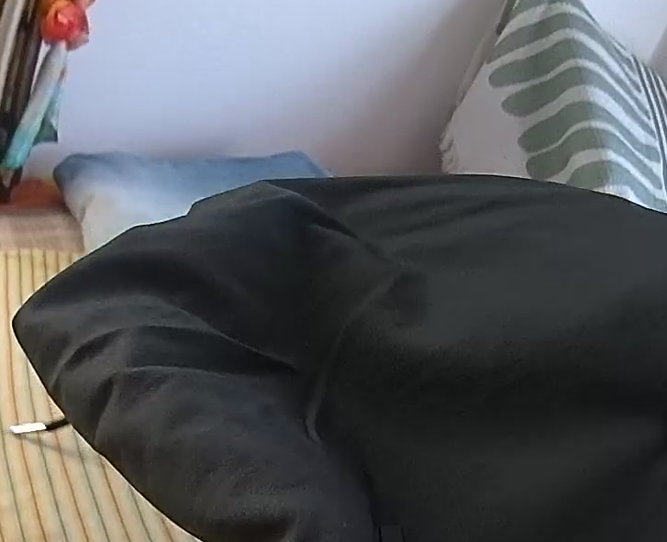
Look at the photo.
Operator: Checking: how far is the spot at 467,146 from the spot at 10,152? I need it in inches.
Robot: about 20.5 in
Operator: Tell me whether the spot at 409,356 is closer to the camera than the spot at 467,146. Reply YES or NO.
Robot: YES
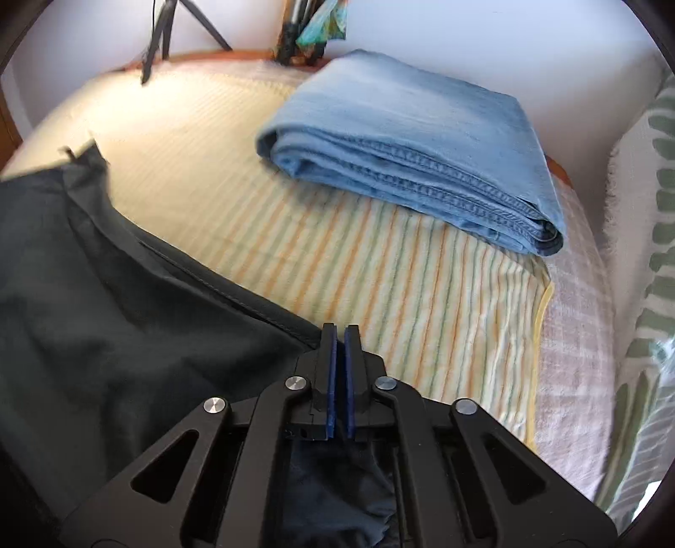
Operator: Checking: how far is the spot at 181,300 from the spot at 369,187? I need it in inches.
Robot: about 5.4 in
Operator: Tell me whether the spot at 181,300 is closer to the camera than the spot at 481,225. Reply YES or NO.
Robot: YES
